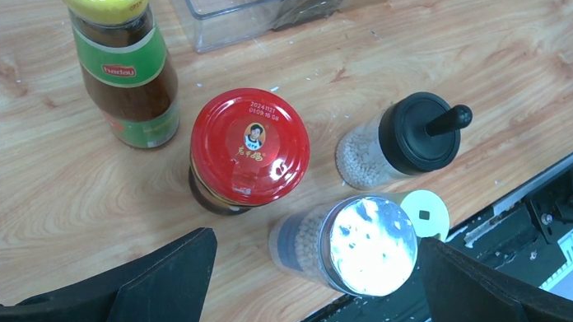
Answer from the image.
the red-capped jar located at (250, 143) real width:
65 mm
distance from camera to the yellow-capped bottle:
175 mm
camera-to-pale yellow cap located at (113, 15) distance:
134 mm
